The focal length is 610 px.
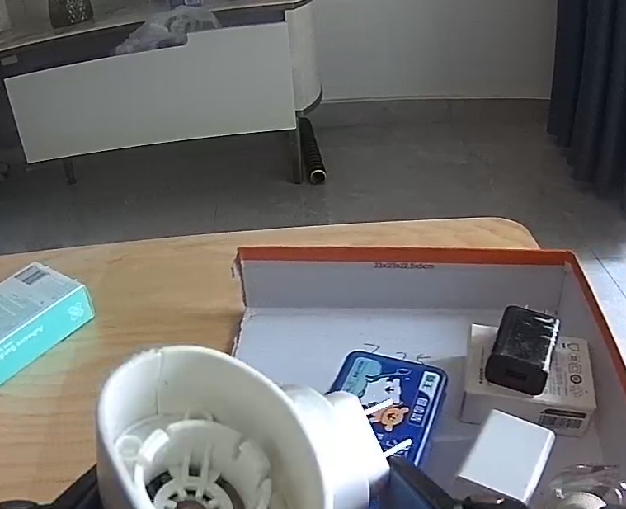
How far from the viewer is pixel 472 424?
32.3cm

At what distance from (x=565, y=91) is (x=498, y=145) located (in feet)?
0.80

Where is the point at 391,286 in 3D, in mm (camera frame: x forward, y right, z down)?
(409, 52, 21)

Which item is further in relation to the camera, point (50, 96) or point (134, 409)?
point (50, 96)

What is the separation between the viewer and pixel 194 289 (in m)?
0.46

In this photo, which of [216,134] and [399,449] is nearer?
[399,449]

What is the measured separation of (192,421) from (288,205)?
1.27 meters

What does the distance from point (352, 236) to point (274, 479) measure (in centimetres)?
41.1

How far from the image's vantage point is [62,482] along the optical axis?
304 millimetres

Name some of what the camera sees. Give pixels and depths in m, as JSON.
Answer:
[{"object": "orange-rimmed box", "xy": [582, 317], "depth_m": 0.355}]

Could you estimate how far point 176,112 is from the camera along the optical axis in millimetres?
1222

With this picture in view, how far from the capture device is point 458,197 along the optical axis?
1373 mm

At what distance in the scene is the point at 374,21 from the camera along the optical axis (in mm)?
1599

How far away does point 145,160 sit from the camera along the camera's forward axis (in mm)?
1632

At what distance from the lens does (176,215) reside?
136.1 cm

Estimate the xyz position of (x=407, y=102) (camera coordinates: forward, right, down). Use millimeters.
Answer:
(1732, 275, -440)

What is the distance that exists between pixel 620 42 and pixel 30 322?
127.2cm

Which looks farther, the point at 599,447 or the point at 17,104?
the point at 17,104
